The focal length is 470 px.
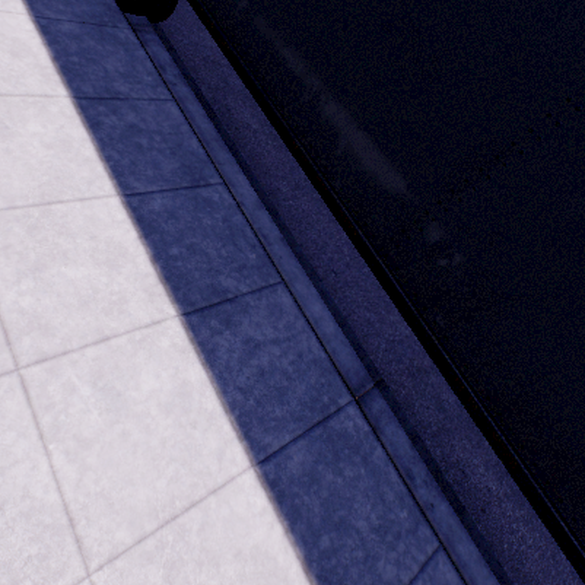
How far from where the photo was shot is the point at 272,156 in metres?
6.05

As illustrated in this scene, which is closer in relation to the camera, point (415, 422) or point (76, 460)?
point (76, 460)

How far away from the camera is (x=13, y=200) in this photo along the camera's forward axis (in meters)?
3.38

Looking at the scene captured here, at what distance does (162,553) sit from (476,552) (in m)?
2.73

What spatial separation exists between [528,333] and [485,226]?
73cm

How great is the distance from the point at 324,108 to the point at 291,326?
6.44 feet

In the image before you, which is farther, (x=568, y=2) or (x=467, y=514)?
(x=467, y=514)

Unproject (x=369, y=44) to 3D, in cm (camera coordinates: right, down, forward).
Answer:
(57, -187, 339)

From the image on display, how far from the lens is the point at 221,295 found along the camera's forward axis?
4126 millimetres

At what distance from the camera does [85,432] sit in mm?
2982

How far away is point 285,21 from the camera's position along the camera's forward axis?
12.5 ft

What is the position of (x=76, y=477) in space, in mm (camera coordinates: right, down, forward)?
(-1320, 1106, 2847)

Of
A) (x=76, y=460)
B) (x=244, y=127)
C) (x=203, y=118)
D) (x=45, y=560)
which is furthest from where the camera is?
(x=244, y=127)

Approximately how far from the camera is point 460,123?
124 inches

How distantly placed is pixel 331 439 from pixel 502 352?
151 cm

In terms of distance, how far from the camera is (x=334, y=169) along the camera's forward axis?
3908 mm

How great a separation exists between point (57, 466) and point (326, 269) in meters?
3.52

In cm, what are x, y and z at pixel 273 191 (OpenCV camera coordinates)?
(-25, -127, 570)

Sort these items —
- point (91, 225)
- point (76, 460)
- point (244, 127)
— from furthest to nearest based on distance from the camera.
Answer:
point (244, 127)
point (91, 225)
point (76, 460)

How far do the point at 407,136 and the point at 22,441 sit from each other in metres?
3.26

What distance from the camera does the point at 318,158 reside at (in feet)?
13.1

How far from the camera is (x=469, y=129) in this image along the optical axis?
3.13 metres

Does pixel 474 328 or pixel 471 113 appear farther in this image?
pixel 474 328
